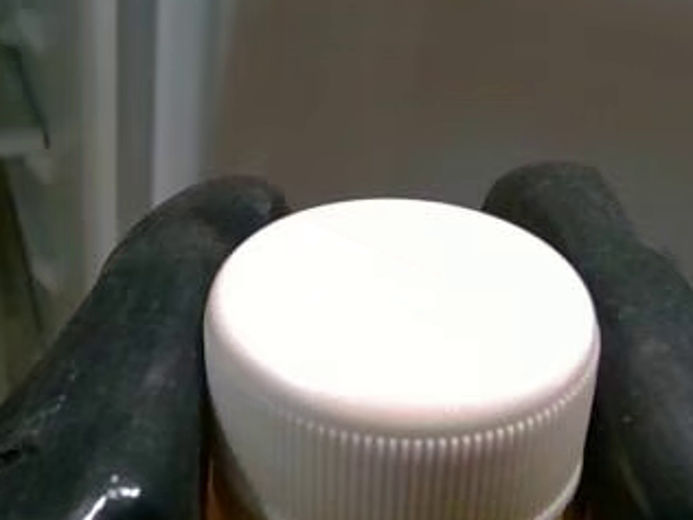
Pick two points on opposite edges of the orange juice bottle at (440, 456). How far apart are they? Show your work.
Actual size ≈ 2.6 cm
Endpoints: (216, 454), (580, 458)
Size in the image = sqrt((580 - 216)^2 + (458 - 454)^2) = 364 px
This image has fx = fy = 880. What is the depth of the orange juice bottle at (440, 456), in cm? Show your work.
Depth = focal length * actual size / size in the image = 880 * 2.6 / 364 = 6.3 cm
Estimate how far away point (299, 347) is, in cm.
6.1
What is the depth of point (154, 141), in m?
0.253
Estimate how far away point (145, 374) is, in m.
0.063
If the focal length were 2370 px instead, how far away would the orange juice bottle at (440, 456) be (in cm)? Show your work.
Depth = focal length * actual size / size in the image = 2370 * 2.6 / 364 = 16.9 cm
